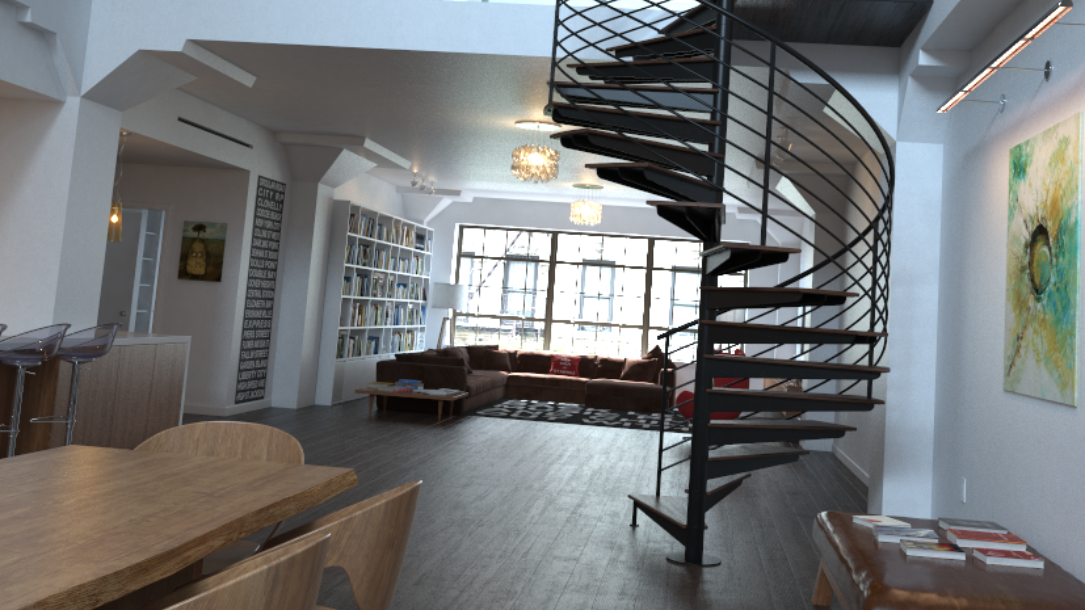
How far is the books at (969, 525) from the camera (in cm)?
516.7
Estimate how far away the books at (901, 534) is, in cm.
484.6
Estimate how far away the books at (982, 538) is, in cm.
485.3
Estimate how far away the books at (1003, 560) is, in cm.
452.5
